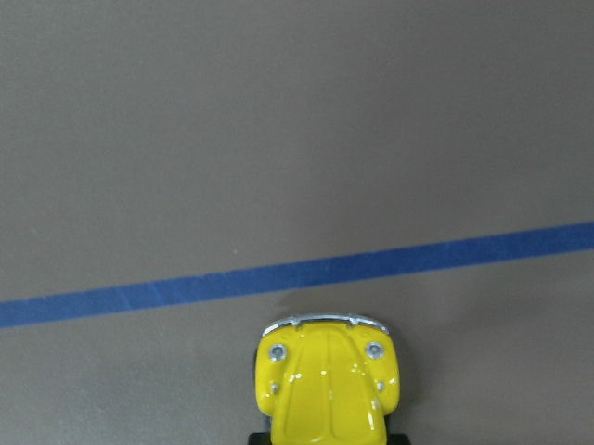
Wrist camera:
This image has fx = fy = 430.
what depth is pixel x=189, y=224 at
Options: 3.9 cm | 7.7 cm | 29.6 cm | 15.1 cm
15.1 cm
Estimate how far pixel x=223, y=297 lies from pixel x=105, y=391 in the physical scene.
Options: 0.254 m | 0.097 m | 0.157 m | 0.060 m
0.060 m
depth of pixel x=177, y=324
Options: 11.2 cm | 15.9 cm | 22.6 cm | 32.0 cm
15.9 cm
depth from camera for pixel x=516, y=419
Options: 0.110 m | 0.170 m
0.170 m
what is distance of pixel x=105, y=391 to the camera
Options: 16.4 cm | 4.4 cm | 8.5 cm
16.4 cm
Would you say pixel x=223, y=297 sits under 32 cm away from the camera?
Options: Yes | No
Yes
